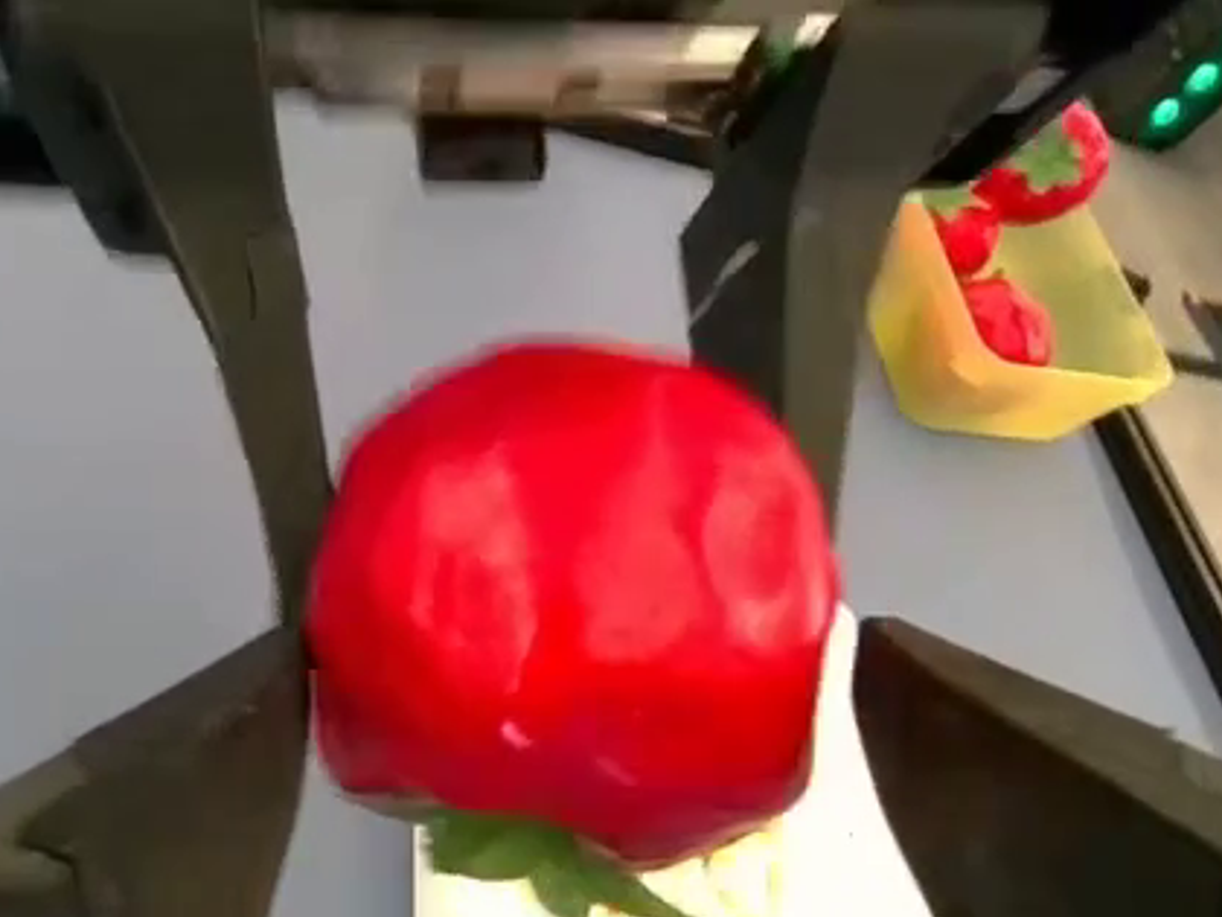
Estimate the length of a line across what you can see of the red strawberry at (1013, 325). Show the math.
Actual size: about 5.6 cm
Edge pixels: (972, 284), (1048, 360)
Apparent size = sqrt((1048 - 972)^2 + (360 - 284)^2) = 107 px
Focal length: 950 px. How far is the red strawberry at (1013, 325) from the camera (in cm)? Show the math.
Distance = focal length * actual size / apparent size = 950 * 5.6 / 107 = 49.7 cm
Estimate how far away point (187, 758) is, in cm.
7.3
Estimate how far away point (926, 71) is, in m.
0.114
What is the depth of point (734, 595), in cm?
9.1
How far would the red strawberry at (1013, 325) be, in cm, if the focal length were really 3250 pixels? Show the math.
Distance = focal length * actual size / apparent size = 3250 * 5.6 / 107 = 170.1 cm
